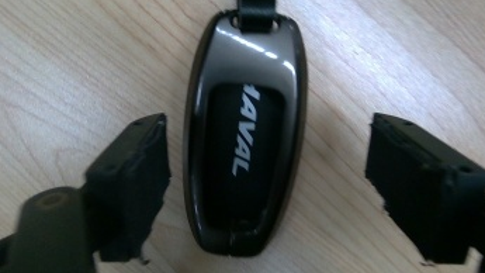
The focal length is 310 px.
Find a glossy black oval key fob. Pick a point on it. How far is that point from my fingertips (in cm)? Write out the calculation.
Where the fingertips would meet: pixel (265, 133), depth: about 11.2 cm
Glossy black oval key fob: pixel (246, 92), depth: about 10.8 cm
Ahead = object depth - fingertip depth = 10.8 - 11.2 = -0.4 cm
Right of the fingertips: about -0.7 cm
Down from the fingertips: about -1.5 cm
Straight-line distance = sqrt(ahead^2 + right^2 + down^2) = sqrt((-0.4)^2 + (-0.7)^2 + (-1.5)^2) = 1.7 cm
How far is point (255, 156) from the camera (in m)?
0.112
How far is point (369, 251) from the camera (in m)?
0.127
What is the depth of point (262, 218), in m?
0.113
